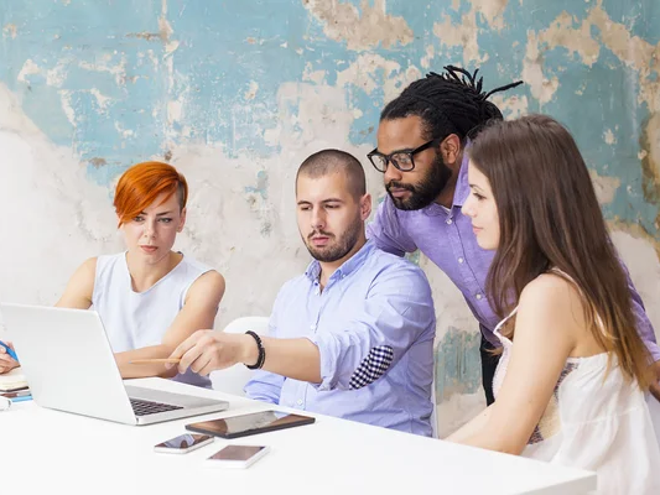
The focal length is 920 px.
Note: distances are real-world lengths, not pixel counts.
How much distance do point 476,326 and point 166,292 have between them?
6.61 ft

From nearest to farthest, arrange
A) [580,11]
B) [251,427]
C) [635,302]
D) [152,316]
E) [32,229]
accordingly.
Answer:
1. [251,427]
2. [635,302]
3. [152,316]
4. [32,229]
5. [580,11]

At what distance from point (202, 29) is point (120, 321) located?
1.48m

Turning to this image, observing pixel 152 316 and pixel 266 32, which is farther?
pixel 266 32

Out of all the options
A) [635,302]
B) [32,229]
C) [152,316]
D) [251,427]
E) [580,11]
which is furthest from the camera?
[580,11]

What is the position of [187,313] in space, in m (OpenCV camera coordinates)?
(-0.42, 0.19, 2.69)

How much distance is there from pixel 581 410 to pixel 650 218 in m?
3.32

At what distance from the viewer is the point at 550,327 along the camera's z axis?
1623 mm

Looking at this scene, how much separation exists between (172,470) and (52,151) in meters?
2.34

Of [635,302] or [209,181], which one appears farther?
[209,181]

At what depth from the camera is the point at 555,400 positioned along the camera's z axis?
1.65 m

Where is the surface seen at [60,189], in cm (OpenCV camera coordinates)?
(-102, -22, 348)

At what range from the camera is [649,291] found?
470cm

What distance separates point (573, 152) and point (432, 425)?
36.7 inches

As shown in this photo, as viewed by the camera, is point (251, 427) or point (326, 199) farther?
point (326, 199)

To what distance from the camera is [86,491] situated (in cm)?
128

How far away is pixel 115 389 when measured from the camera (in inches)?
67.1

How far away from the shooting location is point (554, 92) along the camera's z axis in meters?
4.54

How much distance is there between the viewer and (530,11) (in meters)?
4.48

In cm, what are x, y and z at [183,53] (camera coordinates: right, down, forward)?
(-59, -79, 372)

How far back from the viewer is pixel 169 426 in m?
1.72

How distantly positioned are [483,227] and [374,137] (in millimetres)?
2305

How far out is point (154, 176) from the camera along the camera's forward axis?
2754mm
